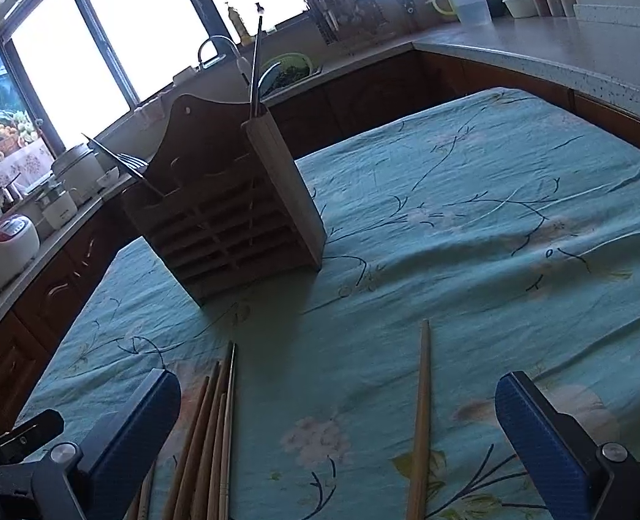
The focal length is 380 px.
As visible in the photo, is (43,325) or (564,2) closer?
(564,2)

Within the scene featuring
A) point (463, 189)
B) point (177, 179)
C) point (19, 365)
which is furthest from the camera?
point (19, 365)

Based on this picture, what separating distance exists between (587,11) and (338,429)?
87.4 centimetres

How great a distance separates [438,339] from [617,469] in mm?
145

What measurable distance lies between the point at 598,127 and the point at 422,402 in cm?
32.8

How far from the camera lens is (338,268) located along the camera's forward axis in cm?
29.1

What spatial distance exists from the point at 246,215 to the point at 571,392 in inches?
9.55

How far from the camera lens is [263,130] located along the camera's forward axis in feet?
0.886

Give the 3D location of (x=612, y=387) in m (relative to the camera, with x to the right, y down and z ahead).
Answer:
(0.125, 0.055, 0.119)

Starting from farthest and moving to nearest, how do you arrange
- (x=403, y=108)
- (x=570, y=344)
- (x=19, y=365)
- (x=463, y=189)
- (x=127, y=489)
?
(x=403, y=108) → (x=19, y=365) → (x=463, y=189) → (x=570, y=344) → (x=127, y=489)

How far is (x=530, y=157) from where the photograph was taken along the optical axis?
295 mm

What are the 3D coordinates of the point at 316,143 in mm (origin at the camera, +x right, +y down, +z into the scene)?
(-15, -406, 1274)

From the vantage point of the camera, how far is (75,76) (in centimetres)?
185.2

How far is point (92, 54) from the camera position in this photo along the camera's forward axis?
5.922 ft

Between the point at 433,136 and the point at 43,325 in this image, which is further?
the point at 43,325

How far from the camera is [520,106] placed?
392 mm

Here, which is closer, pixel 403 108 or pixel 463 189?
pixel 463 189

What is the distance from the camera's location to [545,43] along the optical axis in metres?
0.439

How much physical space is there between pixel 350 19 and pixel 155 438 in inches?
66.07

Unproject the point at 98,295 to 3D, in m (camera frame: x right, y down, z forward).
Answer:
(-0.334, 0.053, 0.498)

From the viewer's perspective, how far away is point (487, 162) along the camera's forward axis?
0.320 meters

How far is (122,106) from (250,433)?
2.456 m

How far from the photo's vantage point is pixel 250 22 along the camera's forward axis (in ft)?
5.943
